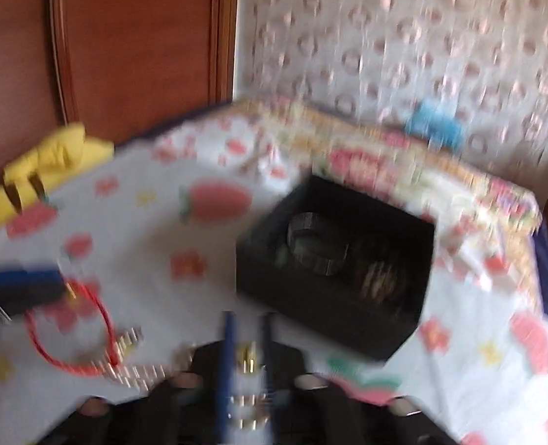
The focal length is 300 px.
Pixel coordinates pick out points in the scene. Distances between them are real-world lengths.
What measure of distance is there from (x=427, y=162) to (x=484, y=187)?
0.916 ft

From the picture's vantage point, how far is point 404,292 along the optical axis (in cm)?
21.2

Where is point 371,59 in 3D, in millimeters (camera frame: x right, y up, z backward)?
(644, 1057, -1683)

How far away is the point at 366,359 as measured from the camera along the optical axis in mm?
196

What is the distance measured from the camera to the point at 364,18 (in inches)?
60.68

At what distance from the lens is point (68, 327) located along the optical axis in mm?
184

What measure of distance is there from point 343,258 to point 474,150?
6.285ft

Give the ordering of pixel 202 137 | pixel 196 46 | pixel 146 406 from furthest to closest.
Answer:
pixel 196 46 → pixel 202 137 → pixel 146 406

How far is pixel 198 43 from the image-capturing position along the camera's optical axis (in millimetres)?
1051

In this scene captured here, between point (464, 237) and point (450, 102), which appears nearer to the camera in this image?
point (464, 237)

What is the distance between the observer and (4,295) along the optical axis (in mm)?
99

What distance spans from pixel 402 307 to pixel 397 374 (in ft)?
0.16

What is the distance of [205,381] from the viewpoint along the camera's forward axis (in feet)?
0.26

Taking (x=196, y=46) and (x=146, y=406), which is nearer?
(x=146, y=406)

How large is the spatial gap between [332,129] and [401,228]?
1.08 metres

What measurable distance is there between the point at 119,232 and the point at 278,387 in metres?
0.26

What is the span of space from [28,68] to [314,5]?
1.76 metres

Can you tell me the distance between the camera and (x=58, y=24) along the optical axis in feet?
1.69

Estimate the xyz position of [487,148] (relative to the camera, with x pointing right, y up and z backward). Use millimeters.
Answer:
(1384, 500, -1554)

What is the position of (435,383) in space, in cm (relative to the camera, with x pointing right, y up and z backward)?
(12.6, -11.7, -18.1)

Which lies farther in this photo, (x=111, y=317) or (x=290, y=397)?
(x=111, y=317)

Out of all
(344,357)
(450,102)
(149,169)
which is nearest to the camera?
(344,357)

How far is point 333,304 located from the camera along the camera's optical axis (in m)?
0.18
